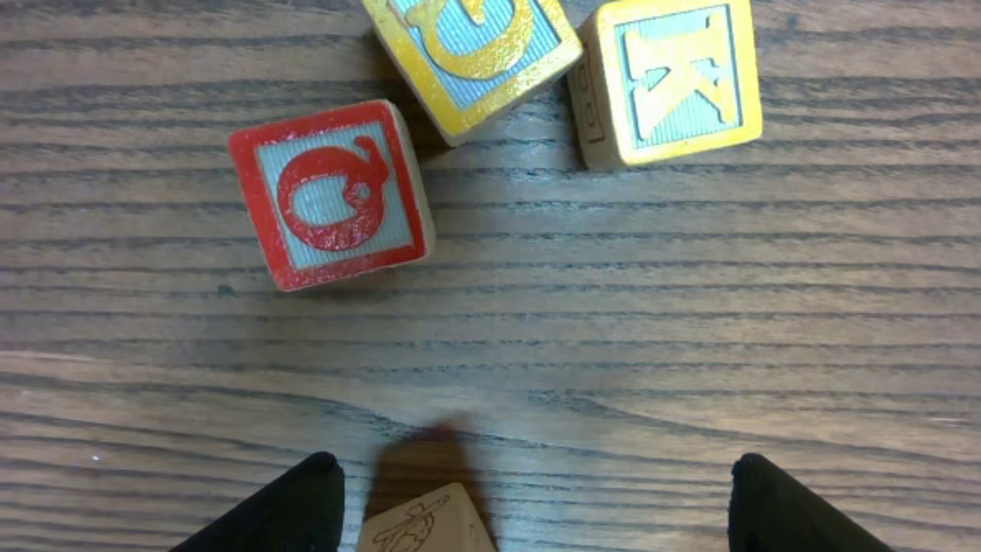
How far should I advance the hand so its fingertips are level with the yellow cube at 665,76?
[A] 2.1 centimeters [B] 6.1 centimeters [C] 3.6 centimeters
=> C
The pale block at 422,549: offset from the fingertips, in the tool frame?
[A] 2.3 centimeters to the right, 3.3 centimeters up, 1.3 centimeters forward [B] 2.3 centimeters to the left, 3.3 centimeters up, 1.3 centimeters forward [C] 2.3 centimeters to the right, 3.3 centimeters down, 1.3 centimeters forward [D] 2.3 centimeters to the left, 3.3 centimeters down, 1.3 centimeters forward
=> D
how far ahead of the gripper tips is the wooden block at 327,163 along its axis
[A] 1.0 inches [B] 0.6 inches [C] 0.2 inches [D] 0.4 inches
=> A
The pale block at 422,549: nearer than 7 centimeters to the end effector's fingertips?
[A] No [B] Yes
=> B
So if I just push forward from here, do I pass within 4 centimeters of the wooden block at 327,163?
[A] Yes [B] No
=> B
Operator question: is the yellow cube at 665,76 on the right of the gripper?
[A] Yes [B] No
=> A
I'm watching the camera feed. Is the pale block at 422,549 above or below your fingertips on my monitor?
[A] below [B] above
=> A
